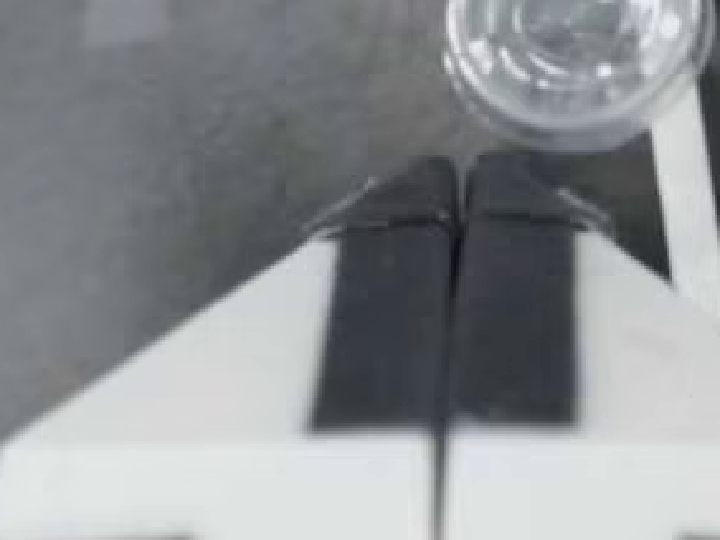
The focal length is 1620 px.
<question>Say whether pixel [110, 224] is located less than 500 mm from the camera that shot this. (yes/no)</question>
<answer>yes</answer>
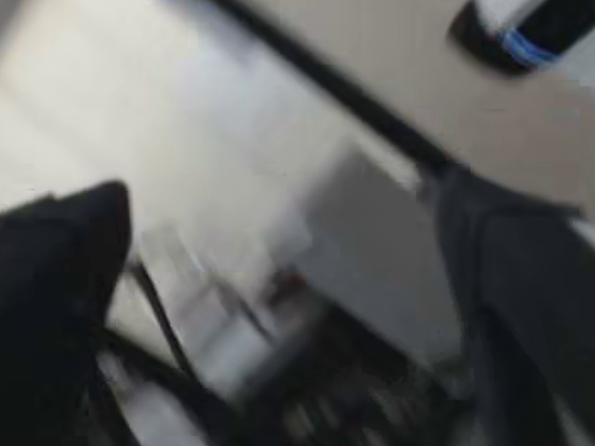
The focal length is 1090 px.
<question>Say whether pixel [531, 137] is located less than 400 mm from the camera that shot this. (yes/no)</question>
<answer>no</answer>
